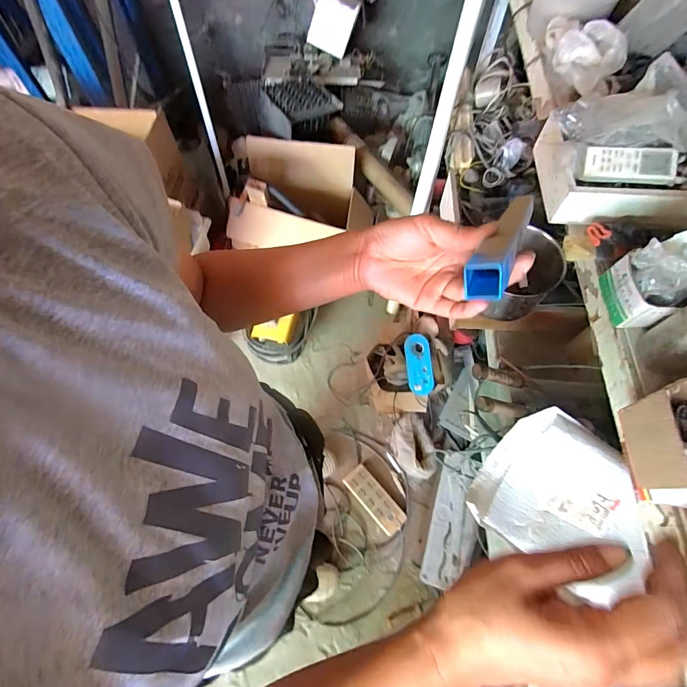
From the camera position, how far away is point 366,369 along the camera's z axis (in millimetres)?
1467

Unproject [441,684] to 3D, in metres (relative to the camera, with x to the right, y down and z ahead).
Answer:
(0.058, 0.203, 0.224)

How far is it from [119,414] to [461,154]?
4.009 ft

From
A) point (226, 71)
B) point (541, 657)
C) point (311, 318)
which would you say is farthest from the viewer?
point (226, 71)

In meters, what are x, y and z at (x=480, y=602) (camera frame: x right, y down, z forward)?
(0.080, 0.153, 0.222)

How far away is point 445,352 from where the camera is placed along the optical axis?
1191 mm

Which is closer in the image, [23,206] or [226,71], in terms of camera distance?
[23,206]

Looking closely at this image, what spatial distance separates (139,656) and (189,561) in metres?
0.044

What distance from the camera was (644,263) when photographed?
18.73 inches

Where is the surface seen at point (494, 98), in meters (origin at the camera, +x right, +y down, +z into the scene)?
(0.436, -0.709, 1.098)

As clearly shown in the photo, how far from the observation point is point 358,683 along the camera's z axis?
9.42 inches

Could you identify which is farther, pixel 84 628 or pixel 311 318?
pixel 311 318

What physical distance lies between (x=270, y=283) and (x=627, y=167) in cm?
56.3

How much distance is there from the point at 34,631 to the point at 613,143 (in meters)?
0.797

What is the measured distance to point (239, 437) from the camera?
0.255m

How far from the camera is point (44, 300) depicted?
16.0cm

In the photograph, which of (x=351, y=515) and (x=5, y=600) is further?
(x=351, y=515)

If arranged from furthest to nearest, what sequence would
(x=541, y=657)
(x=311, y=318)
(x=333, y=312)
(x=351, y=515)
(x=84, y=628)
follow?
(x=333, y=312)
(x=311, y=318)
(x=351, y=515)
(x=541, y=657)
(x=84, y=628)

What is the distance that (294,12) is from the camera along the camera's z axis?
165.0 cm

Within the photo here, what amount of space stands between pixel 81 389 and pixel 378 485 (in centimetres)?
120.4

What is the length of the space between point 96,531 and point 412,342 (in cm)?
106.8

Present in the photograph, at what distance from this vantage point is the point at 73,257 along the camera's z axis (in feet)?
0.568

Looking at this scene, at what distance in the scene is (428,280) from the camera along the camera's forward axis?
34.1 centimetres
